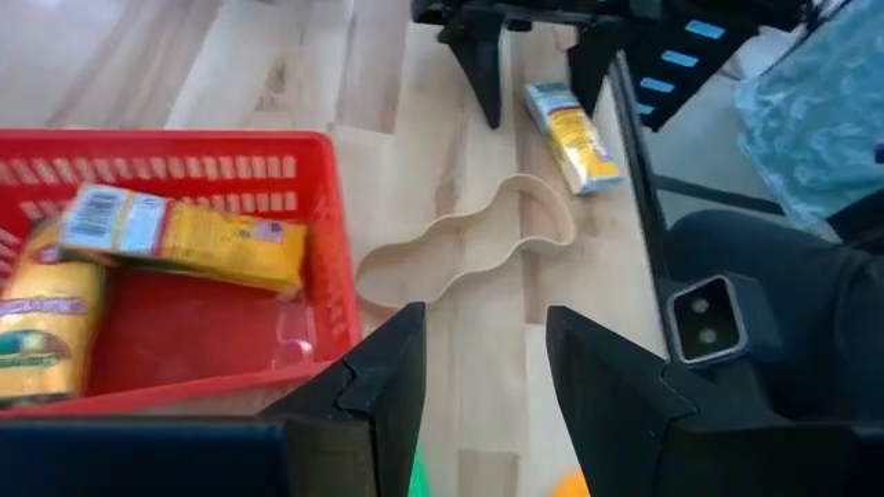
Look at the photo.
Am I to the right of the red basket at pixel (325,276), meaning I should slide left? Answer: yep
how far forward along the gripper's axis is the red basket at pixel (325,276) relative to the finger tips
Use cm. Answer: 9.2cm
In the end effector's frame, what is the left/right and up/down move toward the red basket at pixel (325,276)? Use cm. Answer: left: 6.5cm, down: 2.5cm
